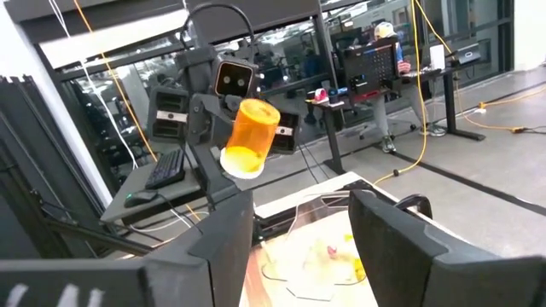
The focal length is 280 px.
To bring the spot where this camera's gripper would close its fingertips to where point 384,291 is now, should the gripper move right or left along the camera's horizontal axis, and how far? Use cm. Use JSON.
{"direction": "right", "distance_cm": 2.0}

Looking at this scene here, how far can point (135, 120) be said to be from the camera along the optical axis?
134.26 inches

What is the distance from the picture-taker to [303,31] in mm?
3604

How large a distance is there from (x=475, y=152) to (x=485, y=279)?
304.0 cm

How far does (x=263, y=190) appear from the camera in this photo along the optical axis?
289.5 centimetres

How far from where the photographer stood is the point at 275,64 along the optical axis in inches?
142.70

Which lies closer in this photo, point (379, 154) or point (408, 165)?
point (408, 165)

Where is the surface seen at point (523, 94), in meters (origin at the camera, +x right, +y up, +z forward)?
(3.158, 0.759, 3.522)

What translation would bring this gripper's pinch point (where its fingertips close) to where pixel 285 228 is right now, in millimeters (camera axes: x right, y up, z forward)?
(6, -170, 581)

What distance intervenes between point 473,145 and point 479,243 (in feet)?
4.772

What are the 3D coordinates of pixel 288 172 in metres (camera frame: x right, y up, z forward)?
(0.113, -0.224, 3.143)

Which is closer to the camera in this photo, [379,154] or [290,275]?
[290,275]

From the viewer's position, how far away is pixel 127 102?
334.8cm

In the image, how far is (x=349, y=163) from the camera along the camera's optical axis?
3.017 m

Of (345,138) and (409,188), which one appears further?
(345,138)

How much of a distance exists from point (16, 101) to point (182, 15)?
6.095 ft

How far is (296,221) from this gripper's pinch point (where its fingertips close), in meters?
0.556

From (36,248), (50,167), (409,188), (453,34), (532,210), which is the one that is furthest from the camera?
(453,34)

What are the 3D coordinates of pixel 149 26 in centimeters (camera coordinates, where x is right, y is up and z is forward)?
(-149.3, 146.8, 315.4)

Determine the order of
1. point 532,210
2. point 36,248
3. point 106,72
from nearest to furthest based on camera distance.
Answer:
point 36,248, point 532,210, point 106,72

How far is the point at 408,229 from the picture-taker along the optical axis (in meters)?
0.070

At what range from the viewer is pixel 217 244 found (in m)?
0.064

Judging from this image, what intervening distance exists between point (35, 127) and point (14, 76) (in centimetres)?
51.1

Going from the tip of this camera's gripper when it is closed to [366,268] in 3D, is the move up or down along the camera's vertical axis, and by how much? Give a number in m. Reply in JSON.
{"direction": "down", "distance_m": 0.019}

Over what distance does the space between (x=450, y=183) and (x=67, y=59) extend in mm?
3988

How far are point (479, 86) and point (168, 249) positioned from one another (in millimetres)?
5428

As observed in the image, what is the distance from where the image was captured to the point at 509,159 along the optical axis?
88.44 inches
